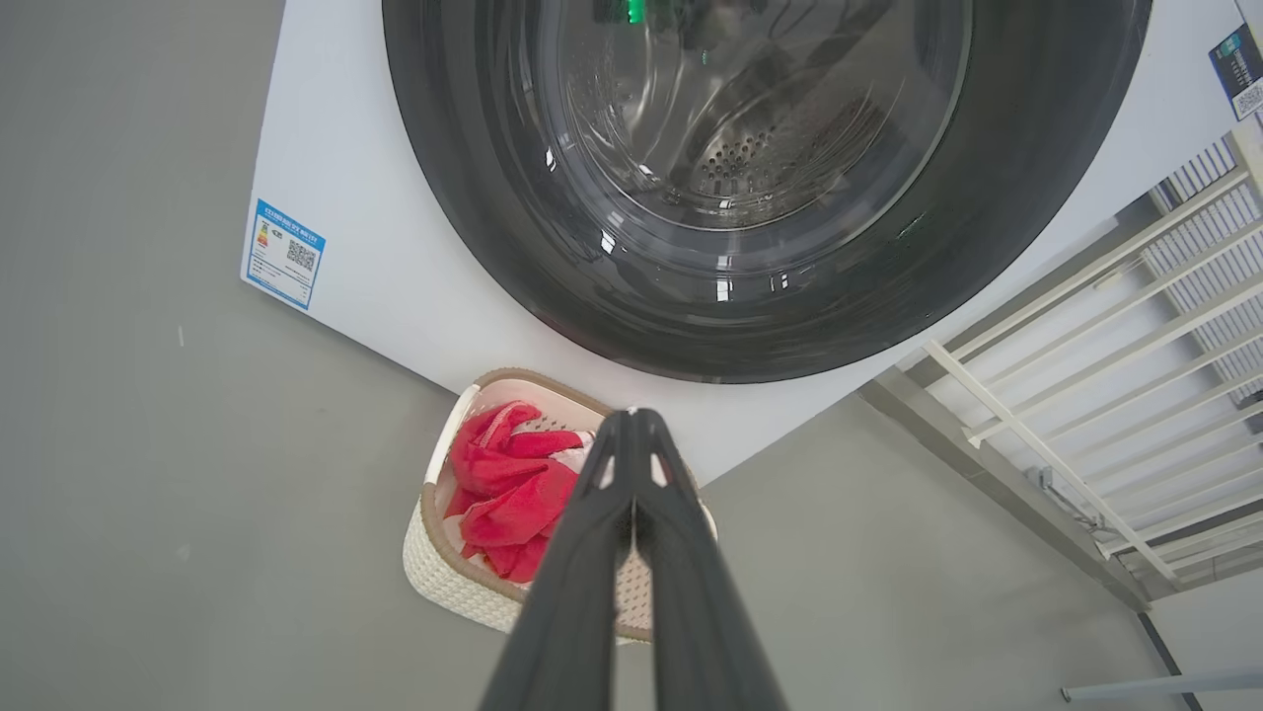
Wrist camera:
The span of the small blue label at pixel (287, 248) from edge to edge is 74mm.
